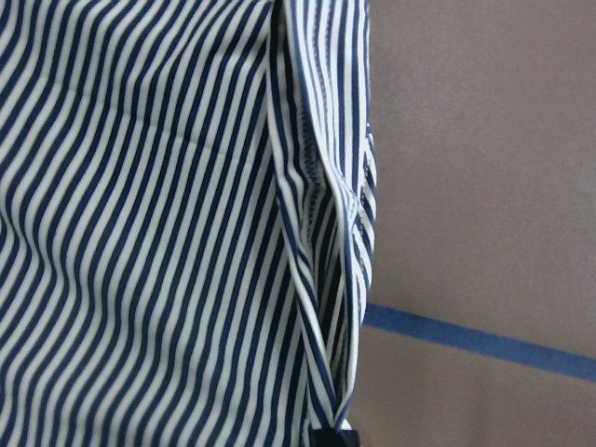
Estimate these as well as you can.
Is the gap between the camera and pixel (306,169) smaller than 11 cm?
(A) No
(B) Yes
A
Is the gap between the camera and pixel (545,178) smaller than 42 cm?
(A) No
(B) Yes
B
Is the gap between the camera and pixel (85,102) smaller than 9 cm?
(A) Yes
(B) No
B
Is the gap between the camera and pixel (511,43) smaller than 10 cm?
(A) Yes
(B) No
B
Is the gap between the camera and pixel (324,105) smaller than 30 cm?
(A) No
(B) Yes
B
Is the gap between the camera and pixel (250,308) smaller than 13 cm?
(A) No
(B) Yes
A
